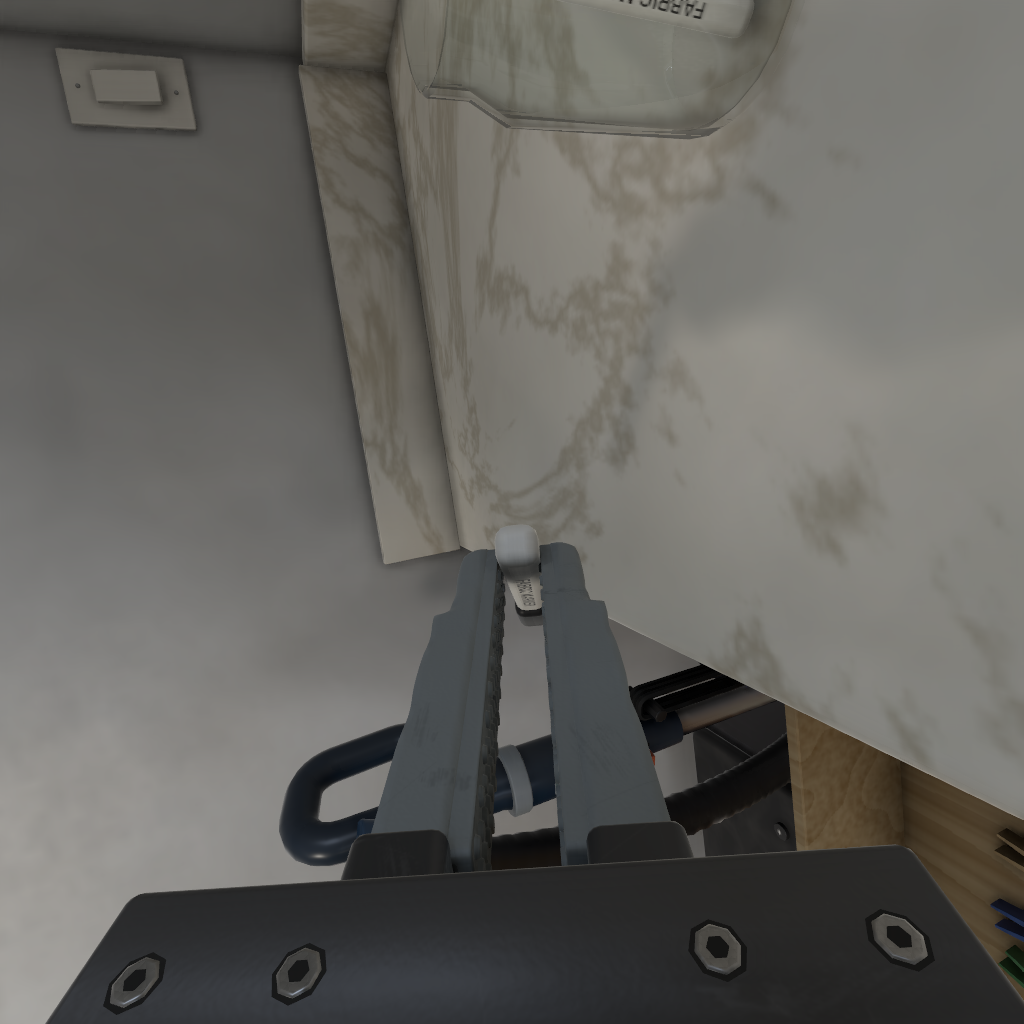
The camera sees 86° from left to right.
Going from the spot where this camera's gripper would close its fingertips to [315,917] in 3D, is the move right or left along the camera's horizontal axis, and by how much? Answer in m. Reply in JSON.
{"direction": "left", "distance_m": 0.022}

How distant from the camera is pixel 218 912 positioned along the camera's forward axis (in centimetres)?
5.5

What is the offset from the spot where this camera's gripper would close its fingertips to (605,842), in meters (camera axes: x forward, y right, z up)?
(-0.100, 0.009, -0.023)

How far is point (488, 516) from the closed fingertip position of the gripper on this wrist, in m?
0.46

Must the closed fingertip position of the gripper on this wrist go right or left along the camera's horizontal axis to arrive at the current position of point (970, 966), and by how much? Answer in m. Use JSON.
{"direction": "right", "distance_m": 0.034}

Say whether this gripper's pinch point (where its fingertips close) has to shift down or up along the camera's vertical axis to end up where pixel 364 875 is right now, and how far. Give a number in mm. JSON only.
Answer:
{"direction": "down", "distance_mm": 25}

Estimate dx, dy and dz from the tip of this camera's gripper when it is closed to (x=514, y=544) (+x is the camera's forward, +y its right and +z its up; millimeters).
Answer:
(-21, -2, 9)

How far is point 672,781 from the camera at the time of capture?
3.140 feet

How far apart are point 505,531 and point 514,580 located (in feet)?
0.08

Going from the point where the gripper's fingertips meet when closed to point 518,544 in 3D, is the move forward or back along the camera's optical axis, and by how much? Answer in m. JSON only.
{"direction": "back", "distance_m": 0.021}

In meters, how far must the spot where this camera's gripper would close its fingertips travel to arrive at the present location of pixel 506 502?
0.39

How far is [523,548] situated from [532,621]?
109 millimetres

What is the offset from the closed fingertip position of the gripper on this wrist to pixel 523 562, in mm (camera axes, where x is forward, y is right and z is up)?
(-21, 0, 5)

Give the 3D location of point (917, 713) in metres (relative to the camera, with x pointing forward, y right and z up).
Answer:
(0.189, 0.139, -0.069)

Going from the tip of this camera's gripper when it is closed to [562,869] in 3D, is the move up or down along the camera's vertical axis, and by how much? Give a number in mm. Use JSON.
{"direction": "down", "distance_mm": 18}

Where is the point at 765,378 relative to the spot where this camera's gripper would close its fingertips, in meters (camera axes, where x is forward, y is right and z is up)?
(0.057, 0.101, 0.073)

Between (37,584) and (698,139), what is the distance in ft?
2.54

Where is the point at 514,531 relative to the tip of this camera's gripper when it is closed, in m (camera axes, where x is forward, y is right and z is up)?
(-0.019, -0.002, 0.013)

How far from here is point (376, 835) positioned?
2.77 inches

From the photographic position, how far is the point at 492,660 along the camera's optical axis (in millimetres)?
113
